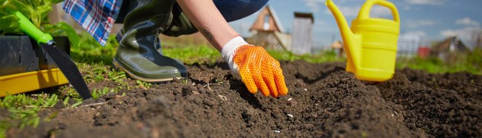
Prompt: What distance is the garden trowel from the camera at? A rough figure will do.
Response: 96 centimetres.

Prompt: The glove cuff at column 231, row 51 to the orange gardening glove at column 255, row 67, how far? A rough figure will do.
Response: 8 centimetres.

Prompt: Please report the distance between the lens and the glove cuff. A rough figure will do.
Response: 102 centimetres.

